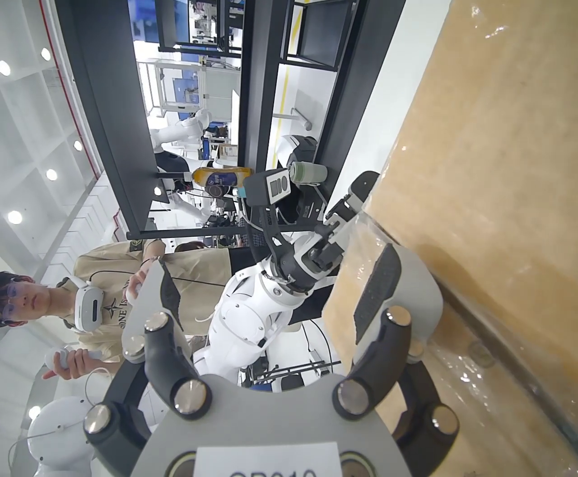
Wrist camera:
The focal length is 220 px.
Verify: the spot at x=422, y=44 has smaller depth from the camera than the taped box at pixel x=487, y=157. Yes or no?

No.

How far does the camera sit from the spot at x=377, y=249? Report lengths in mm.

The depth is 132mm.

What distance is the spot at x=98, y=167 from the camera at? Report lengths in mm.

4071mm from the camera.

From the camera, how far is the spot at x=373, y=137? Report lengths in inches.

It's 14.0in away.

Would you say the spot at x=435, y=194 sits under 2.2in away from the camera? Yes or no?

No.

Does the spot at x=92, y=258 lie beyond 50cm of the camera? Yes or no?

Yes.

